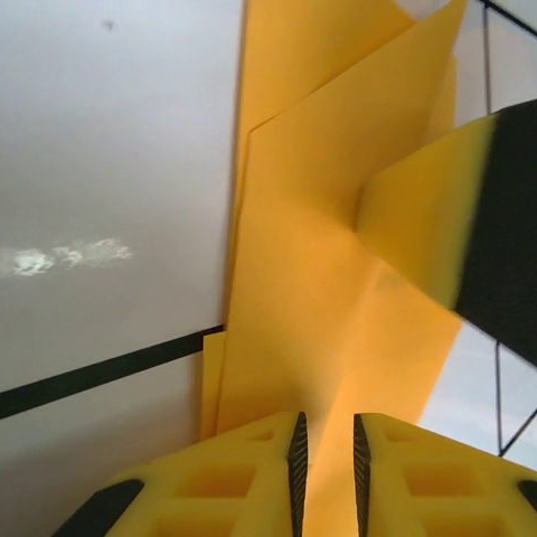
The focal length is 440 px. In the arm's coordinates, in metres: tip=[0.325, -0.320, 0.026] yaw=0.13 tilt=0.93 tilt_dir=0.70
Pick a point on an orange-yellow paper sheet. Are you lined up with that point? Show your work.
Orange-yellow paper sheet: pixel (332, 338)
Where the gripper would land if it went straight down: (282, 416)
Offset right in the picture ≈ 0.015 m
Offset up in the picture ≈ 0.017 m
Picture right, in the arm's axes = (cos(yaw), sin(yaw)) = (cos(0.13), sin(0.13)) = (0.992, 0.130)
Picture up, in the arm's axes = (-sin(yaw), cos(yaw)) = (-0.130, 0.992)
Move = offset right · picture right + offset up · picture up = 0.015 · (0.992, 0.130) + 0.017 · (-0.130, 0.992) = (0.013, 0.019) m
Target = tip + move = (0.325, -0.320) + (0.013, 0.019) = (0.338, -0.301) m
Distance to move = √(0.013² + 0.019²) = 0.023 m
Lined up (within 0.02 m)? 0.023 ≥ 0.02, so no
